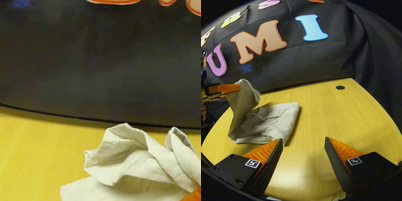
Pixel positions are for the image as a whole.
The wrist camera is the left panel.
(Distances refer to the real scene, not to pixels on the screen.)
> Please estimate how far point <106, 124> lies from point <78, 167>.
Estimated: 16.6 cm.
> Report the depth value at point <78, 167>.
Somewhere near 39.6 cm.
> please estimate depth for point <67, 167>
Roughly 39.8 cm.
